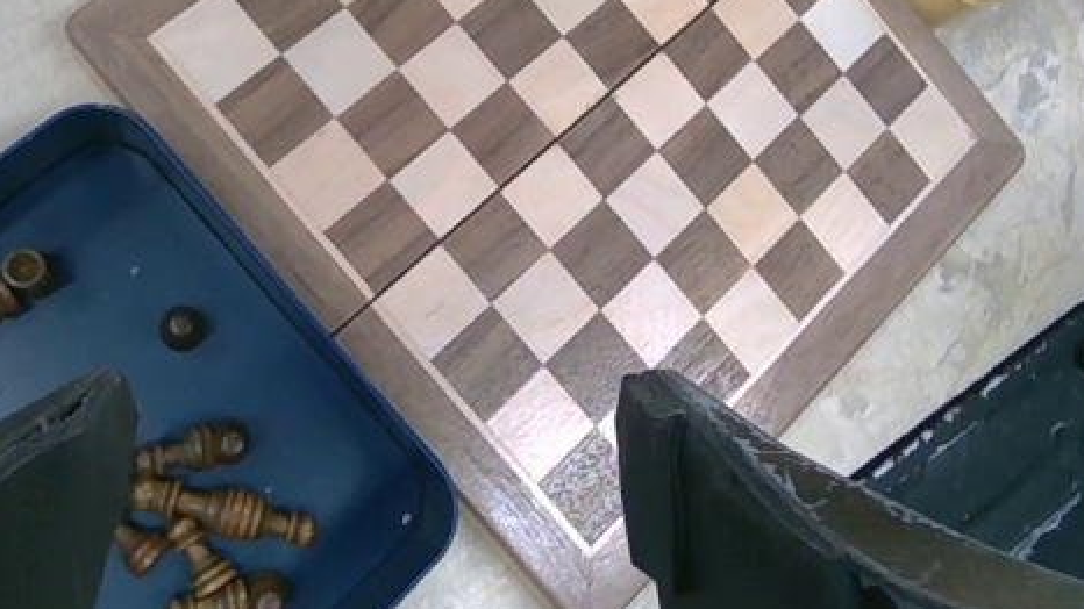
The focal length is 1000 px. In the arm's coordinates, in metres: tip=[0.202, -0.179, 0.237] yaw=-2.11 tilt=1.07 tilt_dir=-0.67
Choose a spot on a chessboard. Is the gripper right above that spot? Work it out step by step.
Chessboard: at (601, 145)
Spot straight below the gripper: (268, 427)
Offset right in the image ≈ 0.120 m
Offset up in the image ≈ 0.107 m
Image right, in the arm's axes = (cos(yaw), sin(yaw)) = (cos(-2.11), sin(-2.11)) = (-0.513, -0.858)
Image up, in the arm's axes = (-sin(yaw), cos(yaw)) = (0.858, -0.513)
Move = offset right · image right + offset up · image up = 0.120 · (-0.513, -0.858) + 0.107 · (0.858, -0.513) = (0.030, -0.158) m
New position = tip + move = (0.202, -0.179) + (0.030, -0.158) = (0.232, -0.337) m
Distance to move = √(0.030² + (-0.158)²) = 0.161 m
Lined up (within 0.02 m)? 0.161 ≥ 0.02, so no
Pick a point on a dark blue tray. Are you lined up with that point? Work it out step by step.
Dark blue tray: at (87, 196)
Spot straight below the gripper: (268, 427)
Offset right in the image ≈ -0.067 m
Offset up in the image ≈ 0.080 m
Image right, in the arm's axes = (cos(yaw), sin(yaw)) = (cos(-2.11), sin(-2.11)) = (-0.513, -0.858)
Image up, in the arm's axes = (-sin(yaw), cos(yaw)) = (0.858, -0.513)
Move = offset right · image right + offset up · image up = -0.067 · (-0.513, -0.858) + 0.080 · (0.858, -0.513) = (0.103, 0.016) m
New position = tip + move = (0.202, -0.179) + (0.103, 0.016) = (0.305, -0.163) m
Distance to move = √(0.103² + 0.016²) = 0.104 m
Lined up (within 0.02 m)? 0.104 ≥ 0.02, so no
